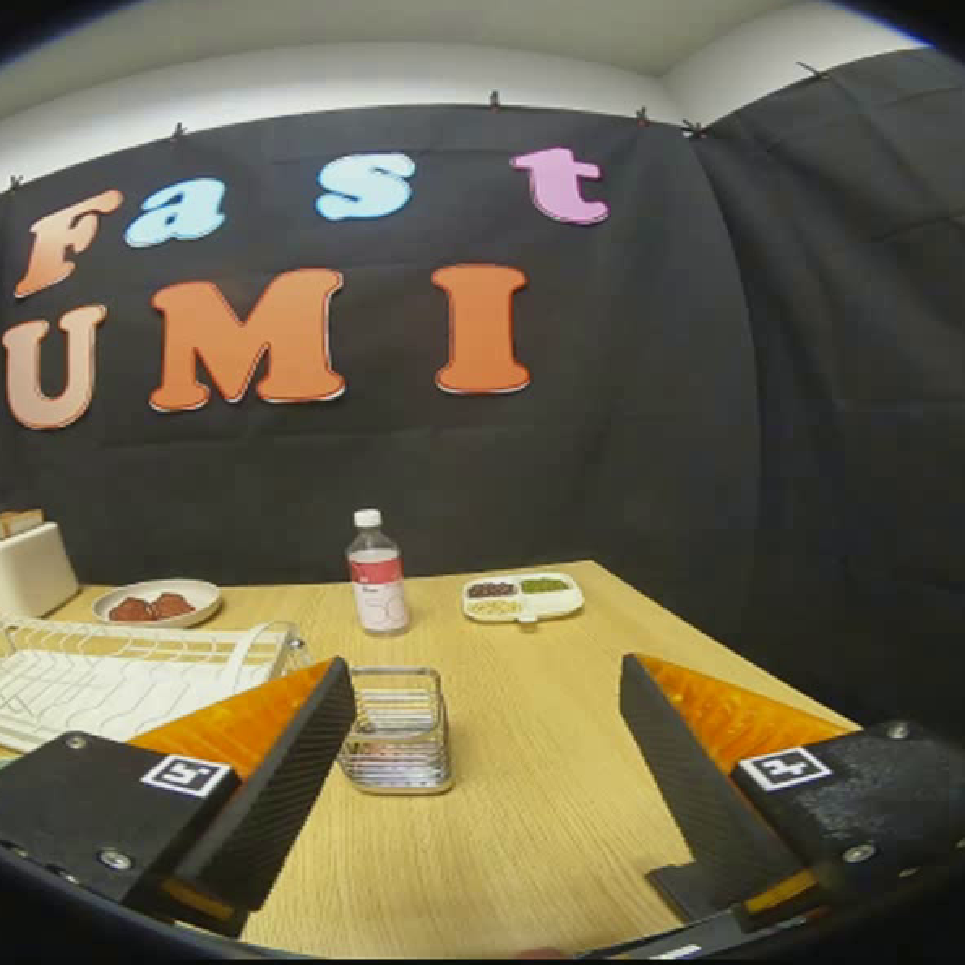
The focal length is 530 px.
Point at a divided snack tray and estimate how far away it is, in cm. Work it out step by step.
Location: (523, 596)
Endpoints: (462, 603), (582, 593)
Size in the image = √((582 - 462)² + (603 - 593)²) = 120 px
Actual size ≈ 15.6 cm
Depth = focal length · actual size / size in the image = 530 · 15.6 / 120 = 68.9 cm
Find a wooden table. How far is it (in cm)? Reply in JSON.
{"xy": [539, 837], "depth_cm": 26.1}
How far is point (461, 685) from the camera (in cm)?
48.1
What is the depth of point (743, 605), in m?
0.937
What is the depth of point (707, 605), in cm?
92.9
